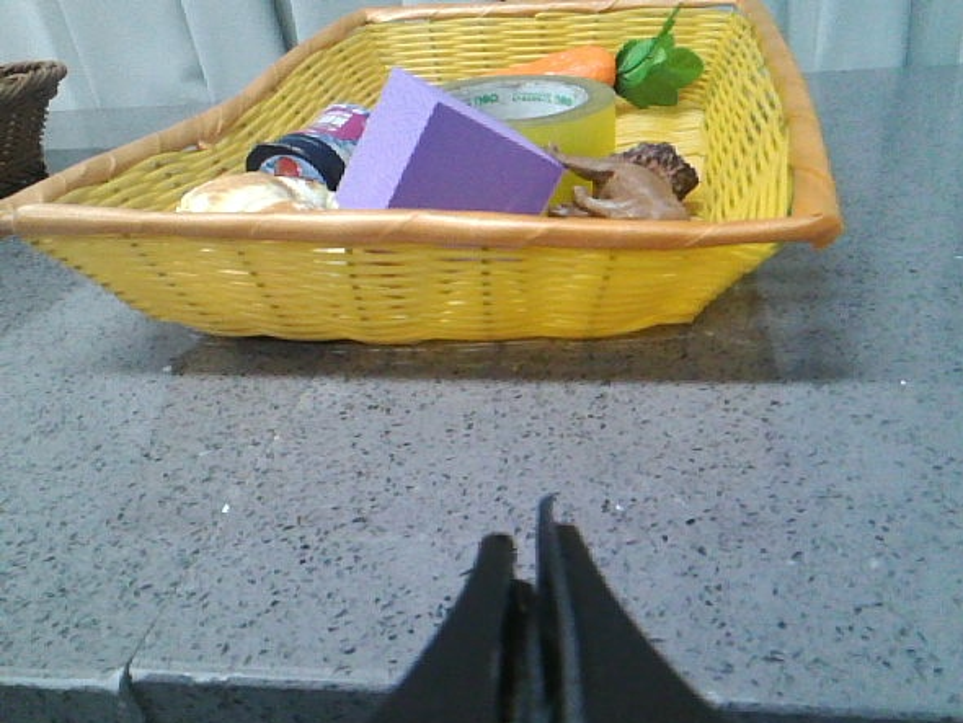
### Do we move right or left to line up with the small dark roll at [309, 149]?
Confirmed: left.

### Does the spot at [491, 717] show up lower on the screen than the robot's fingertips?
Yes.

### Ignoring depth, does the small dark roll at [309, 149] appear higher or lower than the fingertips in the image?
The small dark roll at [309, 149] is higher in the image.

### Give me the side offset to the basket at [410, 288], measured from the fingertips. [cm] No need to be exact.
Close to 4cm left.

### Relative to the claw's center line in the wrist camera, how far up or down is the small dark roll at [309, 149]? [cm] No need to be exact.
About 3cm up.

